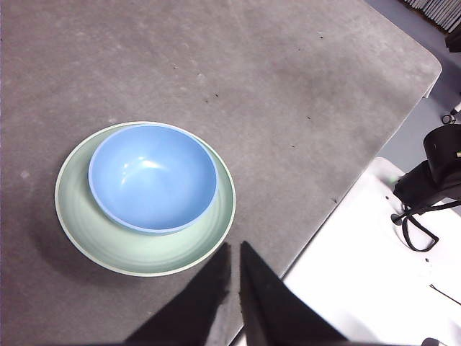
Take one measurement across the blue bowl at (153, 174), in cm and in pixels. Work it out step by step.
Actual span: about 14.2 cm
Opposite edges: (88, 179), (217, 179)
Span in pixels = 217 - 88 = 129 px
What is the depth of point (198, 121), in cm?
48.9
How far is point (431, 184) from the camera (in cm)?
45.5
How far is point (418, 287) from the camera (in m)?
0.450
